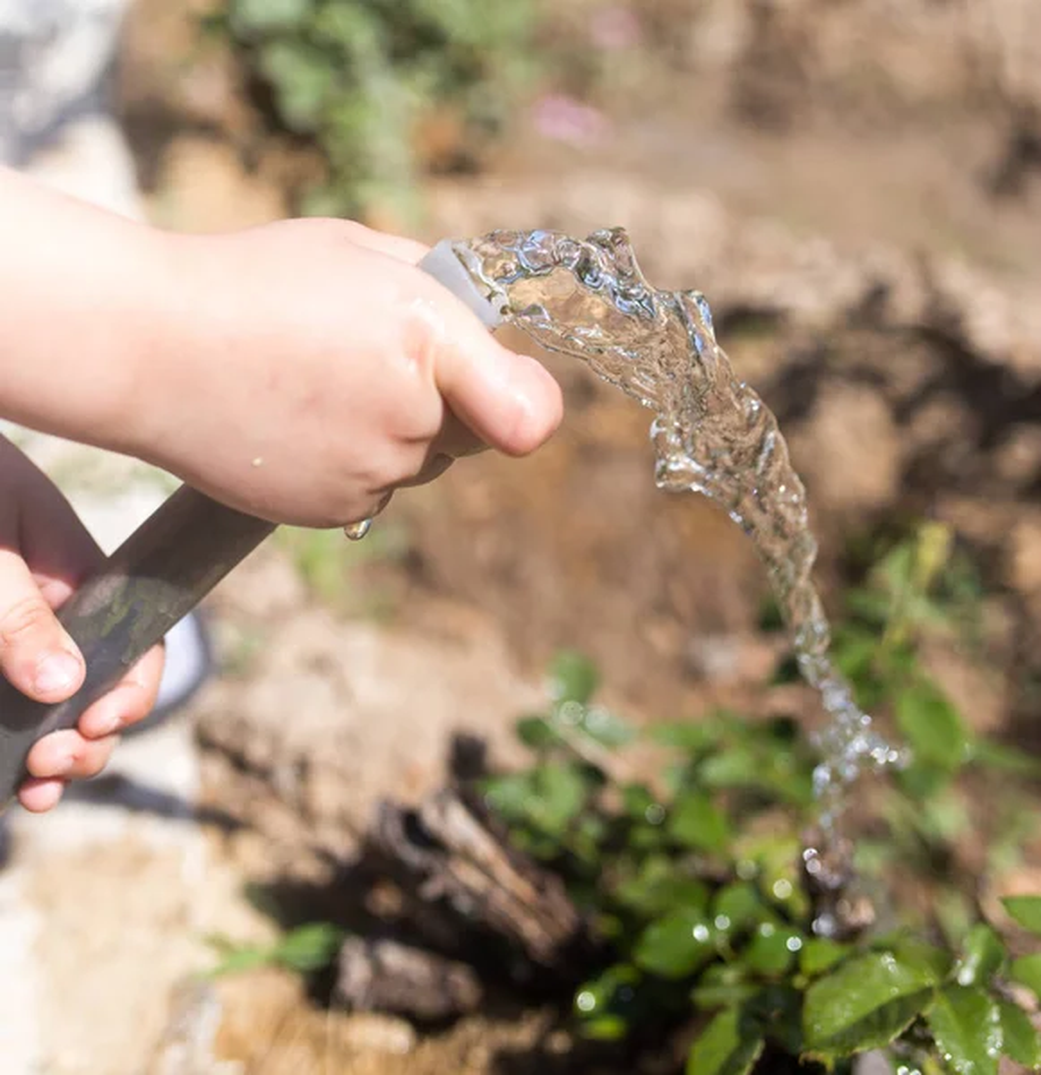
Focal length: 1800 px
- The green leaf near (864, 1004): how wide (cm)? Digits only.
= 2.3
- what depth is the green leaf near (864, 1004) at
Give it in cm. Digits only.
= 46.2
